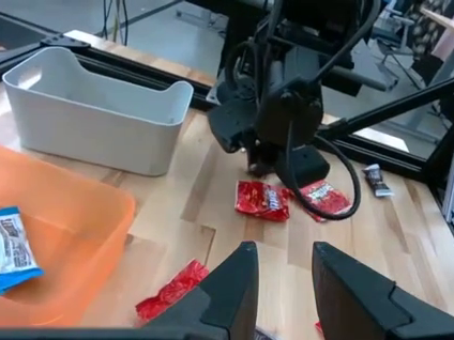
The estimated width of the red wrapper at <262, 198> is 0.069 m.
